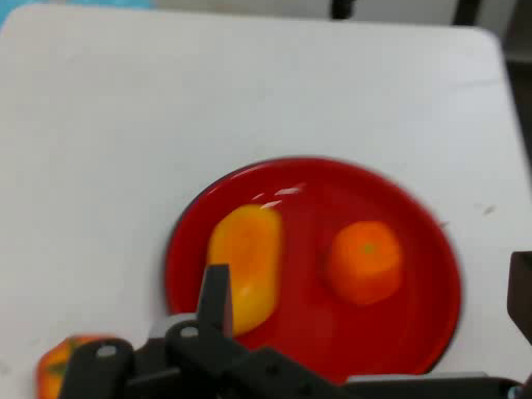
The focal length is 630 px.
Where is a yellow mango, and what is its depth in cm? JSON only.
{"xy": [246, 268], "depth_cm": 49.5}
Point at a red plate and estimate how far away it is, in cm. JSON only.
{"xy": [422, 319], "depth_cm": 51.8}
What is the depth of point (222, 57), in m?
0.740
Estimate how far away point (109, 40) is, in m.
0.756
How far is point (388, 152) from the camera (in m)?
0.650
